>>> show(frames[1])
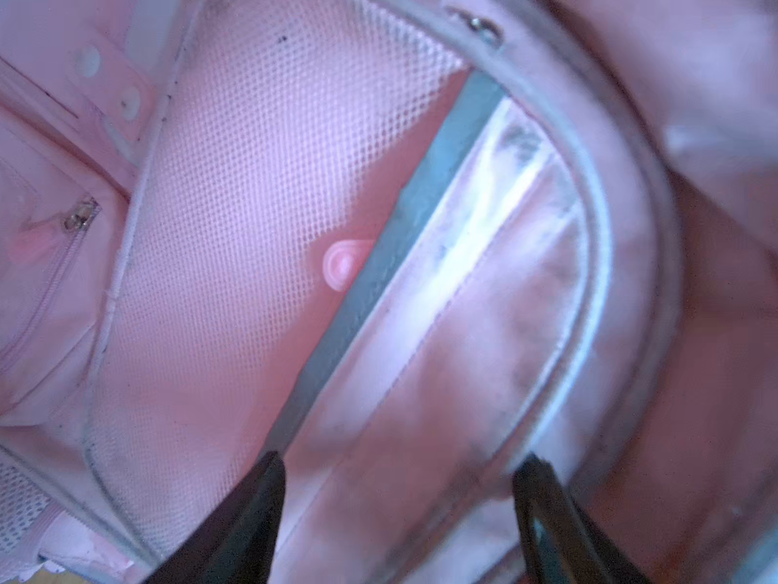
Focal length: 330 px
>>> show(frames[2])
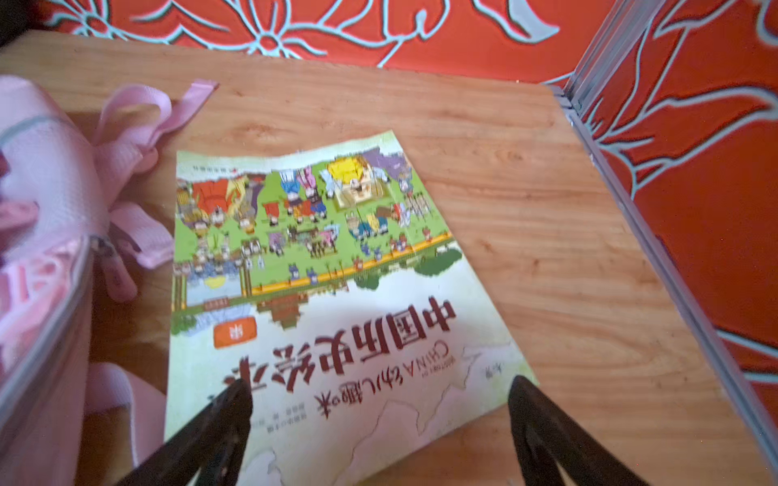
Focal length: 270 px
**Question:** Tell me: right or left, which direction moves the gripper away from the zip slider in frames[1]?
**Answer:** Right

